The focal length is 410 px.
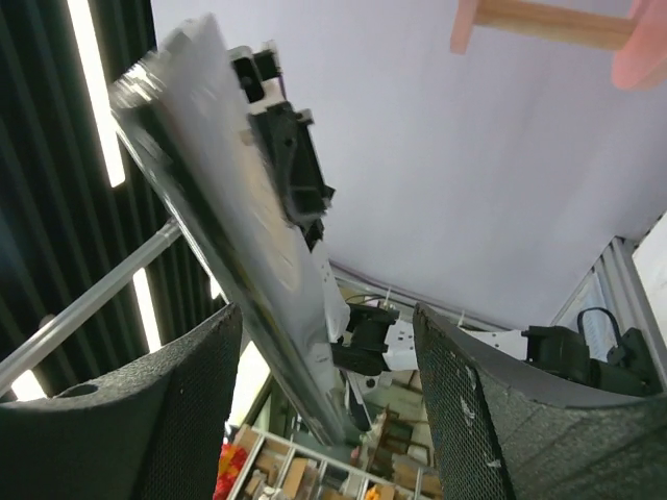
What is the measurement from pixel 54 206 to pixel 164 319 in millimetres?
1546

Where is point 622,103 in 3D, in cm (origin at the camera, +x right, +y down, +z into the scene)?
(42.7, -21.6, 59.1)

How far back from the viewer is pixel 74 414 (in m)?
0.052

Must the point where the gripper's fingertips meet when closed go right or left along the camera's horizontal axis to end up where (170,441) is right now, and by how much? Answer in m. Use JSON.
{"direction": "left", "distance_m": 0.030}

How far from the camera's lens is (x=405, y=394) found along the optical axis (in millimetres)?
5746

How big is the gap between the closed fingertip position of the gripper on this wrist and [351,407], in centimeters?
70.5

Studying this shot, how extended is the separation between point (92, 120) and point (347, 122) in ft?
6.333

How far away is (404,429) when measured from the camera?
520.0 cm

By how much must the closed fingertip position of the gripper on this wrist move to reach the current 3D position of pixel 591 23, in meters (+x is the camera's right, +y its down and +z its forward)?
(0.266, -0.252, 0.260)

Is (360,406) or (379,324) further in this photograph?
(360,406)

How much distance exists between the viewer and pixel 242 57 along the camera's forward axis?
333 mm

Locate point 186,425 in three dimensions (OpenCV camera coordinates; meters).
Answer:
(-0.032, 0.038, 0.089)

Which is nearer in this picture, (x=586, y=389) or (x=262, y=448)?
(x=586, y=389)

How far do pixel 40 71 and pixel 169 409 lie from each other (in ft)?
7.494

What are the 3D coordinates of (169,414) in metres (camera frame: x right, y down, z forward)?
(-0.032, 0.033, 0.081)

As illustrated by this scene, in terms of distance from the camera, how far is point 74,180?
2.118m

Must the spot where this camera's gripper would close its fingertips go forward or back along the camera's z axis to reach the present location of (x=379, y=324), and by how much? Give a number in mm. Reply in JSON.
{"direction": "forward", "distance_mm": 492}

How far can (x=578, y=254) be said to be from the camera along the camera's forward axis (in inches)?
29.92

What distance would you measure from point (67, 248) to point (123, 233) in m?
0.434

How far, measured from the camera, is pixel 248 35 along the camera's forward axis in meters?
0.712

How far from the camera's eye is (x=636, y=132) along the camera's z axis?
609mm

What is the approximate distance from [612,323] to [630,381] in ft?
0.474

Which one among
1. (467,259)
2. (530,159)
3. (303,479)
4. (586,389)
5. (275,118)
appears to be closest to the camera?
(586,389)

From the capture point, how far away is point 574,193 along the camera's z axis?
69.3 cm

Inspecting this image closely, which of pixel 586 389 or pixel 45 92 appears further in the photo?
pixel 45 92

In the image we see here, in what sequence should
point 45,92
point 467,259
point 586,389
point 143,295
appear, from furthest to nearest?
point 143,295 → point 45,92 → point 467,259 → point 586,389
